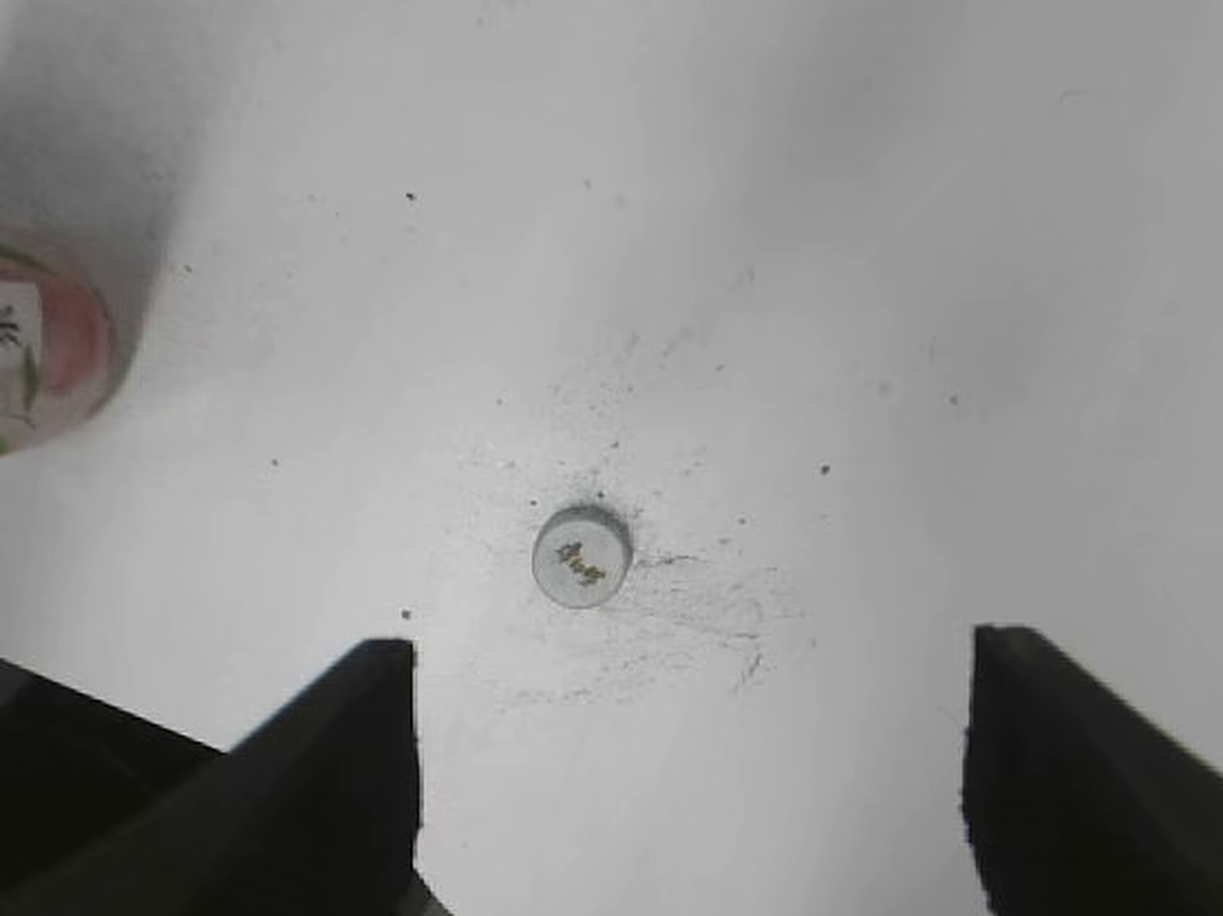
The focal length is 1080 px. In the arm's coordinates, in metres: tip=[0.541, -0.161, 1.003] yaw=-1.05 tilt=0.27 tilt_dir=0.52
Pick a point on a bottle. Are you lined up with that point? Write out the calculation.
Bottle: at (56, 332)
Where the gripper would land: (687, 457)
Error right in the image ≈ -0.163 m
Error up in the image ≈ 0.039 m
Image right, in the arm's axes = (cos(yaw), sin(yaw)) = (cos(-1.05), sin(-1.05)) = (0.498, -0.867)
Image up, in the arm's axes = (-sin(yaw), cos(yaw)) = (0.867, 0.498)
Move = error right × image right + error up × image up = -0.163 × (0.498, -0.867) + 0.039 × (0.867, 0.498) = (-0.047, 0.161) m
New position = tip + move = (0.541, -0.161) + (-0.047, 0.161) = (0.494, 0.000) m
Distance to move = √((-0.047)² + 0.161²) = 0.168 m
Lined up (within 0.02 m)? 0.168 ≥ 0.02, so no
